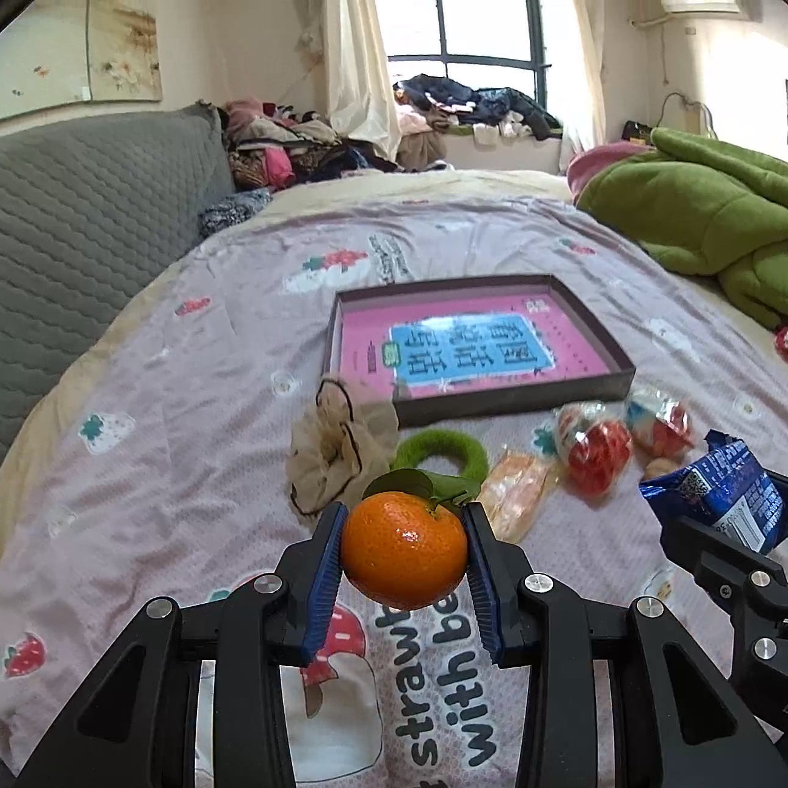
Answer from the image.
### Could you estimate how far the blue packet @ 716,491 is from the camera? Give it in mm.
approx. 99 mm

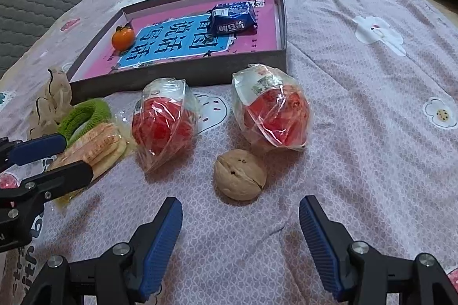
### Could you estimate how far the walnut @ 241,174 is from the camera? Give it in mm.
approx. 145 mm

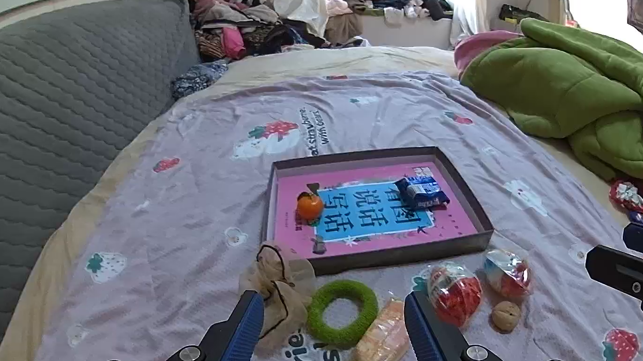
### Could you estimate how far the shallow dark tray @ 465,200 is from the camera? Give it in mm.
approx. 413 mm

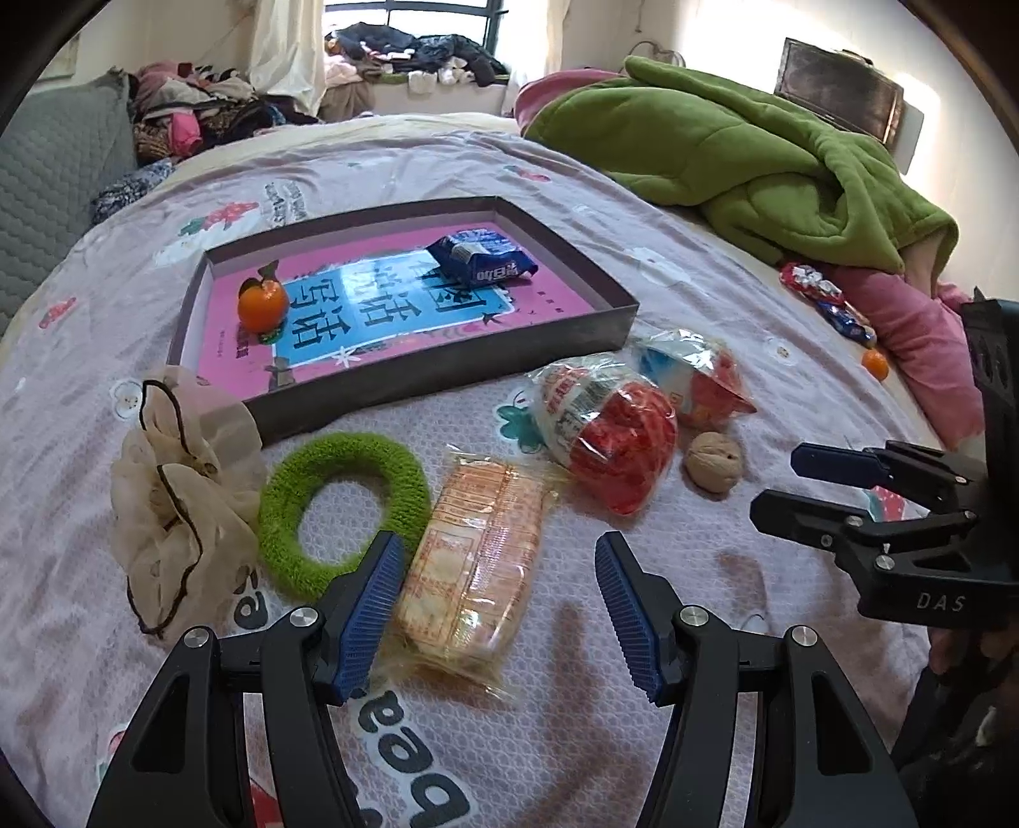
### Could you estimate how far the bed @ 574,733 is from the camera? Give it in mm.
approx. 104 mm

